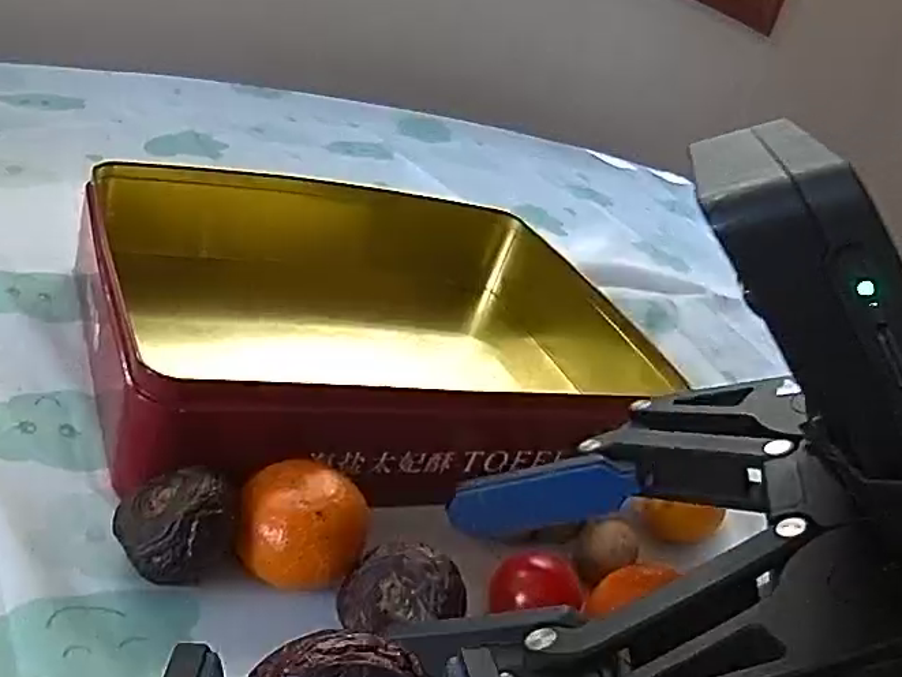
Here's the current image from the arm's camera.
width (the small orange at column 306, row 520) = 3.7 cm
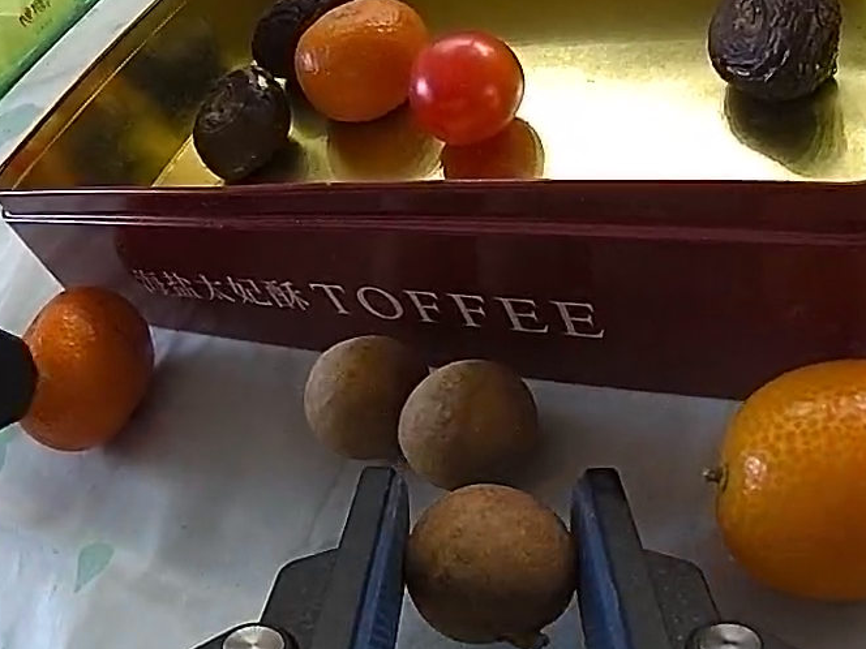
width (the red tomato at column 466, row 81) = 3.0 cm
